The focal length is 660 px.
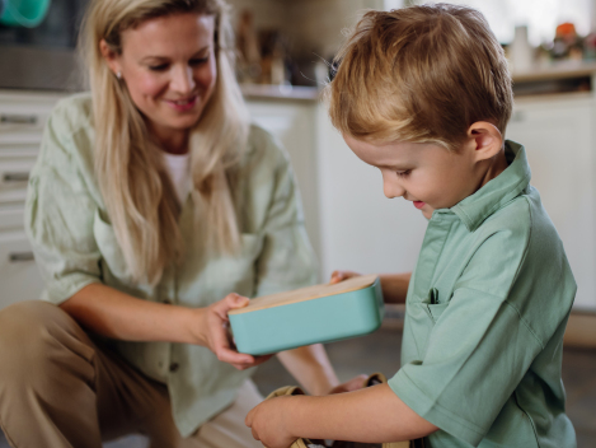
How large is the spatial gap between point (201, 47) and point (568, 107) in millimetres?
1790

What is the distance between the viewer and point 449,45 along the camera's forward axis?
70 cm

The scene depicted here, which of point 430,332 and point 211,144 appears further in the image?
point 211,144

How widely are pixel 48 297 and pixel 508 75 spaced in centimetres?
79

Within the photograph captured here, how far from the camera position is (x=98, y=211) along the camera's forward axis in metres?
1.12

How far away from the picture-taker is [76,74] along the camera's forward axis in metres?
2.02

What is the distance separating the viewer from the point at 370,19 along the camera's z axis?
78 cm

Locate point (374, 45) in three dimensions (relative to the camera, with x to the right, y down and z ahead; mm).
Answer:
(85, -198, 729)

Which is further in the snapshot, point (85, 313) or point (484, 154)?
point (85, 313)

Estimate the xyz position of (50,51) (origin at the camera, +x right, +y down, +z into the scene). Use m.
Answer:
(-0.75, -0.52, 2.03)

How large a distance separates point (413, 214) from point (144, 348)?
1.80 m

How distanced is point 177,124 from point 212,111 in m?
0.09

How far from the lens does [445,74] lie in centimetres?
69

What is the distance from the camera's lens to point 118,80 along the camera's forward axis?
1174mm

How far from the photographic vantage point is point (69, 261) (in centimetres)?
108

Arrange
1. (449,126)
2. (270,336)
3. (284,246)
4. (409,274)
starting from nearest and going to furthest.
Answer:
(449,126), (270,336), (409,274), (284,246)

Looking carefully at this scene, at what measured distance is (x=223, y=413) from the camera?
3.84 ft

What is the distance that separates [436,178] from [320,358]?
0.51 m

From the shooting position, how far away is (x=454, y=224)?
78 centimetres

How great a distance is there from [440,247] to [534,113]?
193 cm

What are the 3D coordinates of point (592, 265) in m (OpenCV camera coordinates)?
(1.11, 0.16, 2.45)

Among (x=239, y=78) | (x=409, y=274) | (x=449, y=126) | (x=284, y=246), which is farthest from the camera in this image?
(x=239, y=78)

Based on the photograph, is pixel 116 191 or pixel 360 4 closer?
pixel 116 191
